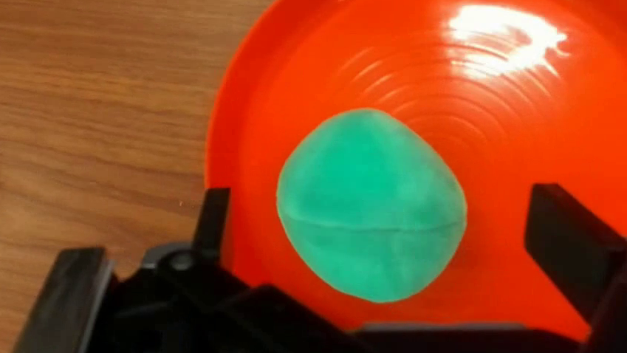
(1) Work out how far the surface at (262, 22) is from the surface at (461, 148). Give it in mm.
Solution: 96
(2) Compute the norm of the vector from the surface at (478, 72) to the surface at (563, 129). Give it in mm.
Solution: 39
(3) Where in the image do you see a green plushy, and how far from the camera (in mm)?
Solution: (371, 206), 176 mm
